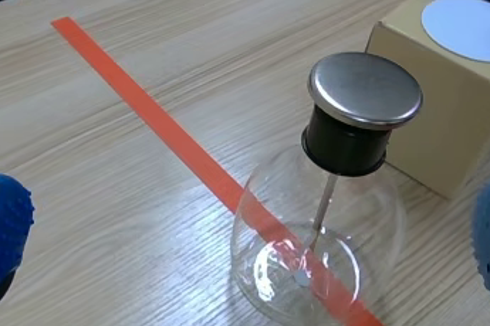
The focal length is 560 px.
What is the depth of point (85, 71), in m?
0.481
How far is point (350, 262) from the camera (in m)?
0.292
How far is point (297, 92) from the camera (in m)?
0.467
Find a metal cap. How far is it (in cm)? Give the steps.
Location: (364, 90)
Edges: (312, 73), (418, 108)
Size in the image = sqrt((418 - 312)^2 + (108 - 73)^2) = 112 px
Actual size: about 4.7 cm
Distance from the camera = focal length * actual size / size in the image = 560 * 4.7 / 112 = 23.5 cm
